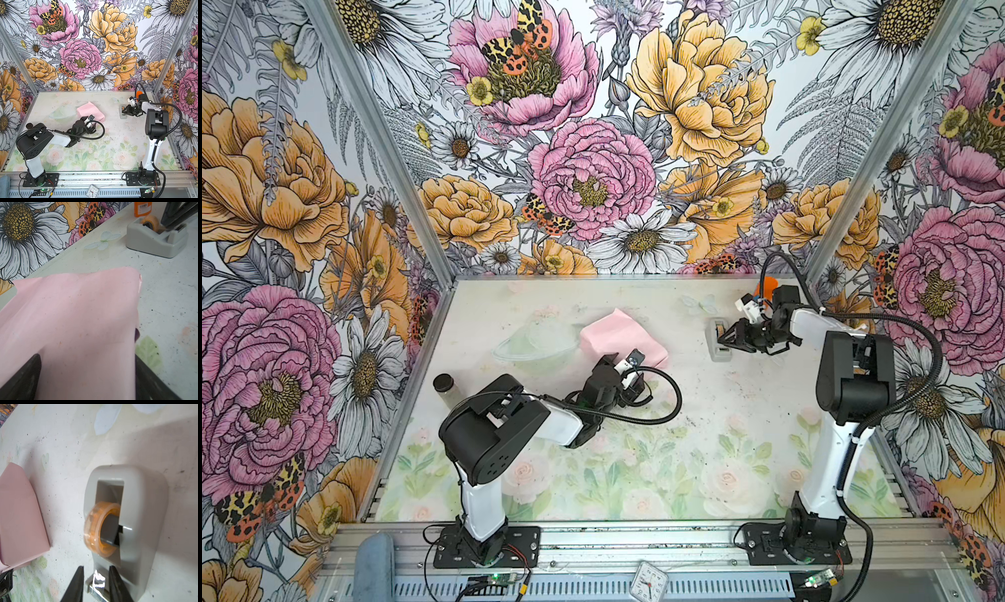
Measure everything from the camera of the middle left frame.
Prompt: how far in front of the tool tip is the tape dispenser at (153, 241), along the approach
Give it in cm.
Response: 19.0 centimetres.

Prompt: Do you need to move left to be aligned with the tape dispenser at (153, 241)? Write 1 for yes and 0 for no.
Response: 0

